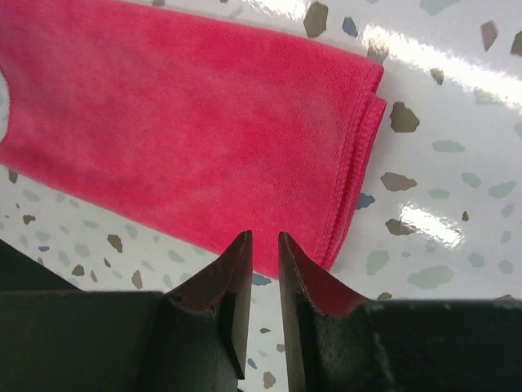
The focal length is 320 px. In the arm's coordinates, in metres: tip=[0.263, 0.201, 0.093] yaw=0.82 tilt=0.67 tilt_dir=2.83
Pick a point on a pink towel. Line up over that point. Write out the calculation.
Pink towel: pixel (209, 130)
Going straight down, the gripper lands at: (297, 202)
Offset right in the picture ≈ -0.062 m
Offset up in the picture ≈ 0.045 m
Picture right, in the arm's axes = (cos(yaw), sin(yaw)) = (cos(0.82), sin(0.82)) = (0.682, 0.731)
Picture up, in the arm's axes = (-sin(yaw), cos(yaw)) = (-0.731, 0.682)
Move = offset right × picture right + offset up × picture up = -0.062 × (0.682, 0.731) + 0.045 × (-0.731, 0.682) = (-0.075, -0.015) m
Target = tip + move = (0.263, 0.201) + (-0.075, -0.015) = (0.188, 0.186) m
Length of the move = √((-0.075)² + (-0.015)²) = 0.076 m
Lined up before the move (within 0.02 m)? 0.076 ≥ 0.02, so no
